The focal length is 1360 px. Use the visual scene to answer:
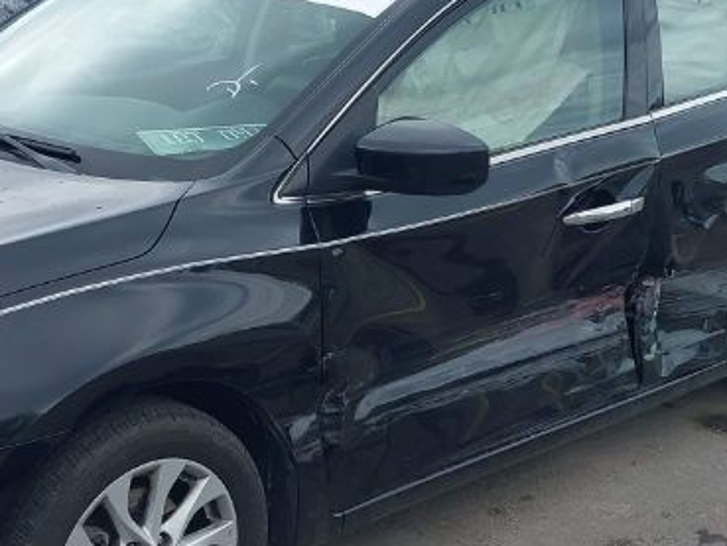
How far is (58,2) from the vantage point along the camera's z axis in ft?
13.7

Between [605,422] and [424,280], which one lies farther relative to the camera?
[605,422]

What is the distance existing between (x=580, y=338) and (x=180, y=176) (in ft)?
4.27

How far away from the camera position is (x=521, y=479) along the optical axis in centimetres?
432

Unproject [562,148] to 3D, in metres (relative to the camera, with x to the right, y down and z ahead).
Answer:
(0.52, -0.33, 3.68)

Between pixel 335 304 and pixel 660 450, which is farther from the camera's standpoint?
pixel 660 450

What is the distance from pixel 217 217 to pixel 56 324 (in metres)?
0.49

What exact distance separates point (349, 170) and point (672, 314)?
4.49ft

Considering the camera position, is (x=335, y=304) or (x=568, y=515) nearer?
(x=335, y=304)

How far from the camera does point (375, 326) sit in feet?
10.6

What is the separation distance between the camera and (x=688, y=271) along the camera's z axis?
4104 millimetres

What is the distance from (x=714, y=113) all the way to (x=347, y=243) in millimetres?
1532

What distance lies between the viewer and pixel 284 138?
3127 millimetres

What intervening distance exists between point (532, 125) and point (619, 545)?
1.23m

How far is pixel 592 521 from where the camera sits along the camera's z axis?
4079 mm

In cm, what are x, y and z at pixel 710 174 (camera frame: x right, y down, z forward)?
(100, -28, 410)

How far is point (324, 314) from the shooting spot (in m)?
3.09

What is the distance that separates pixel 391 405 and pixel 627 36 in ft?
4.48

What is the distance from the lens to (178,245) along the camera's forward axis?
2877 mm

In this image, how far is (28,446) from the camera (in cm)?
255

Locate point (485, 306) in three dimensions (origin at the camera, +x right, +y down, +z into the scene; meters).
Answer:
(0.30, 0.09, 3.49)
